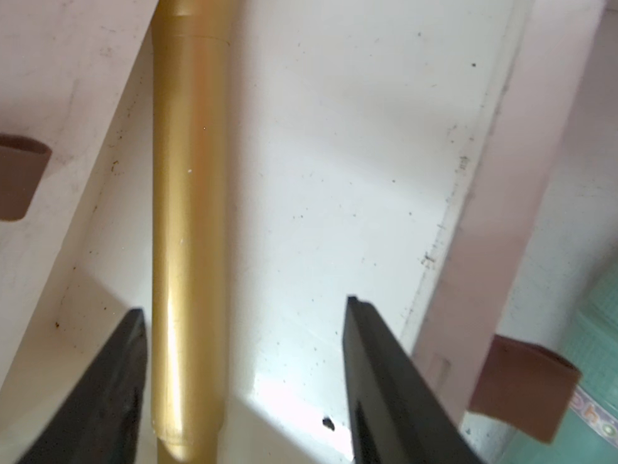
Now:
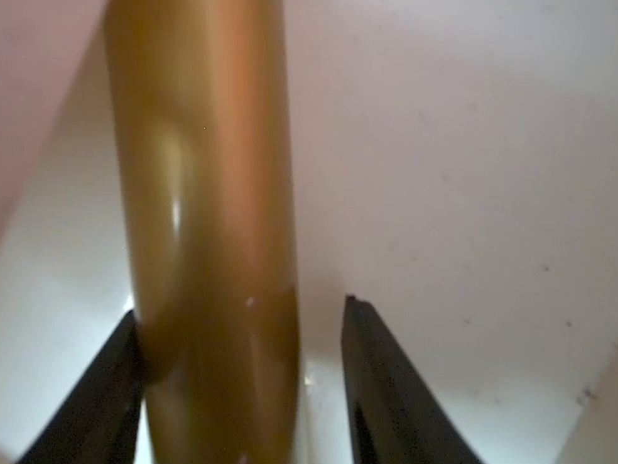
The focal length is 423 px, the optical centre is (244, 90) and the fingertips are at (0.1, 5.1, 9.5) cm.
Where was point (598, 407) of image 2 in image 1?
[432, 265]
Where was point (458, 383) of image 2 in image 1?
[352, 254]
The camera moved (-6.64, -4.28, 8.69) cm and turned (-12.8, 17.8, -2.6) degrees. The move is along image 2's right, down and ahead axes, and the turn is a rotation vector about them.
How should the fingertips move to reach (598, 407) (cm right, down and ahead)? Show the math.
Match in image 1: (432, 265)
Lens distortion: small
Without the rotation = (432, 265) rotated by (12.8, -17.8, 2.6) degrees = (278, 157)
Parallax in x = 278 - 598 = -320 px
Pixels from centre = 278 - 244 = 34 px
Depth = (focal length * move right - pixels from centre * move ahead) / parallax = (423 * (-6.64) - 34 * 8.69) / (-320) = (-2808.72 - 295.46) / (-320) = -3104.18 / (-320) = 9.7 cm
Right of the camera: about 8.2 cm
Down from the camera: about 6.8 cm
Offset = (right, down, depth) - fingertips = (8.2, 6.8, 9.7) - (0.1, 5.1, 9.5) = (8.1, 1.7, 0.2) cm
Is that point where the fingertips would close? no
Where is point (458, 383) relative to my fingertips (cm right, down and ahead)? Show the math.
Match in image 1: (352, 254)
Lens distortion: small
Without the rotation = (352, 254) rotated by (12.8, -17.8, 2.6) degrees = (211, 150)
Parallax in x = 211 - 458 = -247 px
Pixels from centre = 211 - 244 = -33 px
Depth = (focal length * move right - pixels from centre * move ahead) / parallax = (423 * (-6.64) - (-33) * 8.69) / (-247) = (-2808.72 - (-286.77)) / (-247) = -2521.95 / (-247) = 10.2 cm
Right of the camera: about 5.2 cm
Down from the camera: about 6.6 cm
Offset = (right, down, depth) - fingertips = (5.2, 6.6, 10.2) - (0.1, 5.1, 9.5) = (5.1, 1.5, 0.7) cm
Is that point where the fingertips would close? no
